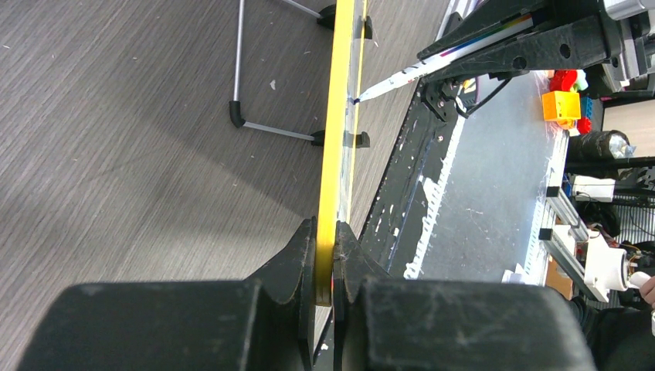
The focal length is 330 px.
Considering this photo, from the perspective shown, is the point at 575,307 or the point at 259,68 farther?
the point at 575,307

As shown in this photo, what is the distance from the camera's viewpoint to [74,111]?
9.90 inches

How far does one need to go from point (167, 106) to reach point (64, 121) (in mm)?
75

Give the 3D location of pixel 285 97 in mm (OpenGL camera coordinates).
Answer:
(-46, 98, -367)

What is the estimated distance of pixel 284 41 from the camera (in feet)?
1.21

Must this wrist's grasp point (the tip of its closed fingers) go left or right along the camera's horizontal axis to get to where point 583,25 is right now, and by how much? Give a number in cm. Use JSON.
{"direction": "right", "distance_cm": 11.9}

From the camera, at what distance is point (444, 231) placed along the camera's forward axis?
536 mm

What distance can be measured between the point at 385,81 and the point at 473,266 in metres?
0.46

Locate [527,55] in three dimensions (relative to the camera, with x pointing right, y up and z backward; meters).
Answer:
(0.110, 0.073, -0.182)

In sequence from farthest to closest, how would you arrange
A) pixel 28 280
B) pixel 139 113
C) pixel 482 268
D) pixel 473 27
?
1. pixel 482 268
2. pixel 139 113
3. pixel 28 280
4. pixel 473 27

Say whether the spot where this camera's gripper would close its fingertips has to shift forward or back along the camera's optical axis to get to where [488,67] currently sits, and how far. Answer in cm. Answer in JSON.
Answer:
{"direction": "forward", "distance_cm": 5.8}

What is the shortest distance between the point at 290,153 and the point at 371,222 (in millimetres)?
149

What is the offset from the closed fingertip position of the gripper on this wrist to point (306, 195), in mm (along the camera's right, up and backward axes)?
(-21, 9, -230)

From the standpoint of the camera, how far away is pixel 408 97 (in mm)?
498

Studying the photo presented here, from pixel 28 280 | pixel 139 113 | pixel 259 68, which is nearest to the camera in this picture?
pixel 28 280

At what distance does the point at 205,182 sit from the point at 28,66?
149mm

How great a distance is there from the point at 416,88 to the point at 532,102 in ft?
1.42

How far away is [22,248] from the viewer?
0.23 m

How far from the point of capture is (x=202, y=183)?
30.9 cm

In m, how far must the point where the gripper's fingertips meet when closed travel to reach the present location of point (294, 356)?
0.09

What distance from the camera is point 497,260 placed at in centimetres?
63.8

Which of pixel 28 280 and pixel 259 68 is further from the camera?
pixel 259 68

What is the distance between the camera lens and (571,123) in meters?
0.86

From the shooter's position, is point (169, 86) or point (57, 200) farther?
point (169, 86)

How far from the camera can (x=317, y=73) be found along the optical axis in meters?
0.40

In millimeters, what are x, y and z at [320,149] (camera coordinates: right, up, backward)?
(-7, 45, -394)

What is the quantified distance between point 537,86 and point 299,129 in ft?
2.30
